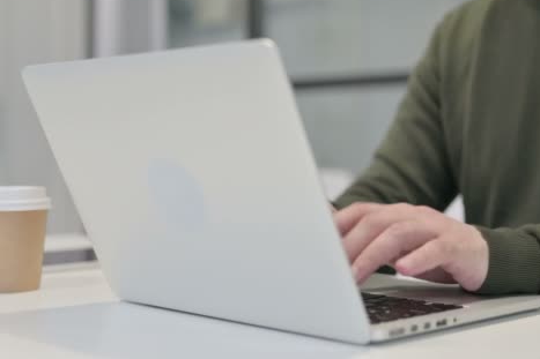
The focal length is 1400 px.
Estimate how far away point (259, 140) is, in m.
1.390
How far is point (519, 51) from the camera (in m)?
2.334
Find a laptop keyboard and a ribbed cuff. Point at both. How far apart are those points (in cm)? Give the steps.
Laptop keyboard: at (399, 307), depth ≈ 157.4 cm
Ribbed cuff: at (513, 262), depth ≈ 167.6 cm
Gap across the image ≈ 14.7 cm
Depth gap = 167.6 - 157.4 = 10.2 cm
Straight-line distance = sqrt(gap across the image^2 + depth gap^2) = sqrt(14.7^2 + 10.2^2) = 17.9 cm
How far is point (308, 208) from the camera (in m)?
1.384
